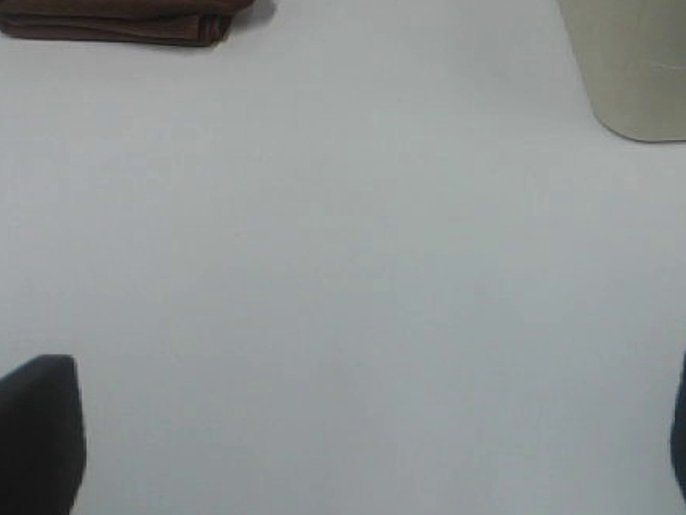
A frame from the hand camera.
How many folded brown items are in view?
There is one folded brown item.
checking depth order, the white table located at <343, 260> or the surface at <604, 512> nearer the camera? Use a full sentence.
Of the white table located at <343, 260> and the surface at <604, 512>, the shallower in depth is the surface at <604, 512>.
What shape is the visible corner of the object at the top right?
The visible corner is rounded.
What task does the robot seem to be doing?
Unclear; the gripper looks open and empty
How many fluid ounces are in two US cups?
16 fluid ounces
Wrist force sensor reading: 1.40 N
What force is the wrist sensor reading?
1.40 N
